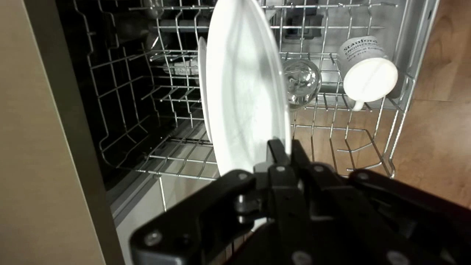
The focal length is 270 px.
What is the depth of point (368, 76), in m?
0.432
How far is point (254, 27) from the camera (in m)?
0.168
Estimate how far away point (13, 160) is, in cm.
38.8
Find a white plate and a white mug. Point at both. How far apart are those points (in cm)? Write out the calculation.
White plate: pixel (247, 103), depth ≈ 18.9 cm
White mug: pixel (368, 71), depth ≈ 42.7 cm
Offset in the image plane ≈ 21.5 cm
Depth offset = 42.7 - 18.9 = 23.8 cm
Distance = √(offset in the image plane² + depth offset²) = √(21.5² + 23.8²) = 32.1 cm
